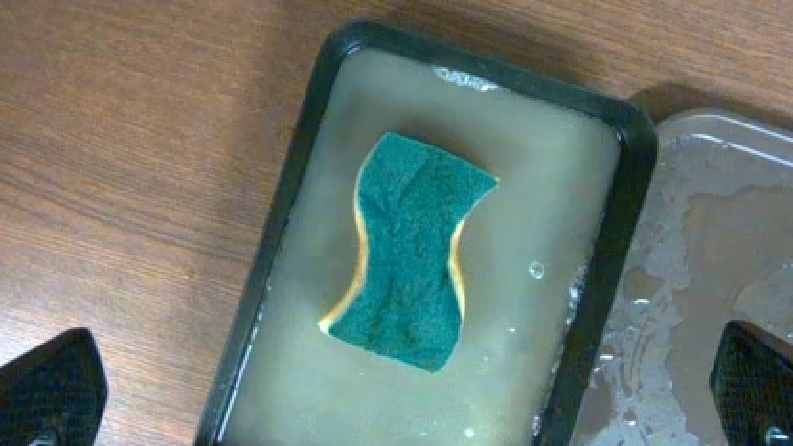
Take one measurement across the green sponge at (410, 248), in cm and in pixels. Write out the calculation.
True size: about 11.2 cm
Opposite edges: (383, 354), (437, 149)
Size in the image = sqrt((437 - 383)^2 + (354 - 149)^2) = 212 px
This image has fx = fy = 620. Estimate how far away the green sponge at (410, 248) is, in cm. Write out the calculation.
Depth = focal length * true size / size in the image = 620 * 11.2 / 212 = 32.8 cm
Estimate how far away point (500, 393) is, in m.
0.357
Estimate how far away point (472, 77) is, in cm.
36.6
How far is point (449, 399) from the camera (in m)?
0.356
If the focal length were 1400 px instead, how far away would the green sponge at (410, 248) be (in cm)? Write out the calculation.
Depth = focal length * true size / size in the image = 1400 * 11.2 / 212 = 74.0 cm
